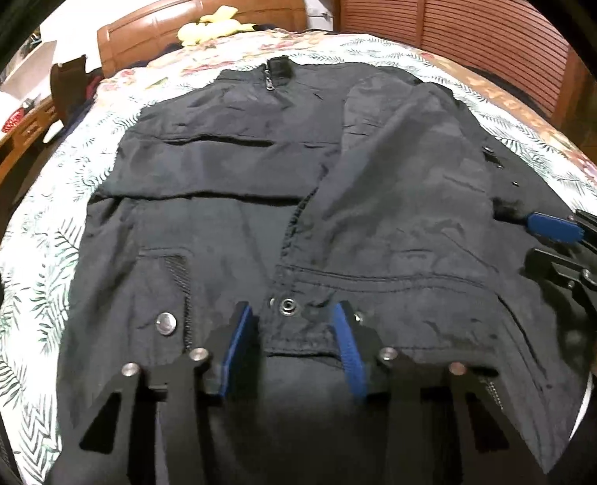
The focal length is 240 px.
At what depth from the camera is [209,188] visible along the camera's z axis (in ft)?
0.588

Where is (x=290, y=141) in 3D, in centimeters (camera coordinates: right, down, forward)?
(-0.8, -9.7, 21.7)

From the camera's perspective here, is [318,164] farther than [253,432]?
Yes

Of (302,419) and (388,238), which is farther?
(388,238)

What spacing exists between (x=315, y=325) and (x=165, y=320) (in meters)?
0.088

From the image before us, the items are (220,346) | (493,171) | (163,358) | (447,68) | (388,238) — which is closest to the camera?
(220,346)

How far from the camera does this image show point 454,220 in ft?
0.447

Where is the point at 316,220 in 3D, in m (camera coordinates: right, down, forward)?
(0.010, -0.012, 0.136)

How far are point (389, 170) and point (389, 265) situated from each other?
6.6 centimetres

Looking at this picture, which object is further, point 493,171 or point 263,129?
point 263,129

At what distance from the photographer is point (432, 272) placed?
0.121m

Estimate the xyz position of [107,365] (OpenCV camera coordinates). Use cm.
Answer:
(-11.6, 7.4, 9.5)

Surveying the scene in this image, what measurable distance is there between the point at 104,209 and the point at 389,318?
264mm

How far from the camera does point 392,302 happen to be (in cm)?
11.5

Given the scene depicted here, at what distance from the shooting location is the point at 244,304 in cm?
10.7

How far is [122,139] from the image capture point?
0.241 metres

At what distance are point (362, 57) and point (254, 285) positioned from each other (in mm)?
718

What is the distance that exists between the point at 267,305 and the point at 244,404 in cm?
5.4

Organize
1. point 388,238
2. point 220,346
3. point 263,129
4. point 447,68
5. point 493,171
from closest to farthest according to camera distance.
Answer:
point 220,346
point 388,238
point 493,171
point 263,129
point 447,68

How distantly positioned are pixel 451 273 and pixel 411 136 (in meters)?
0.108

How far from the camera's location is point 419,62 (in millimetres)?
478

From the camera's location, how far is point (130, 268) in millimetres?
142

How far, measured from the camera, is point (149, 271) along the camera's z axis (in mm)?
141
